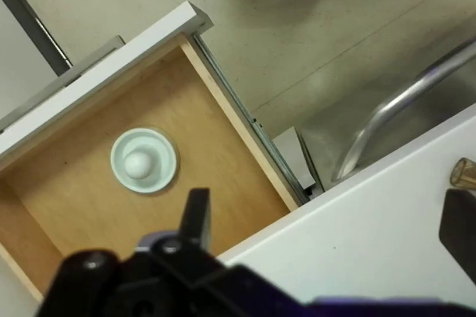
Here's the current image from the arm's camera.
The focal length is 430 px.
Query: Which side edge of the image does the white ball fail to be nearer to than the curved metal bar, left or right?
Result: right
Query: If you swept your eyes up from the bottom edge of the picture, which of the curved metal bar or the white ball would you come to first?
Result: the white ball
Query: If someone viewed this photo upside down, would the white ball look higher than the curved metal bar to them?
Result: yes
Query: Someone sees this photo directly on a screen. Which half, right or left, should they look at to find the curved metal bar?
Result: right
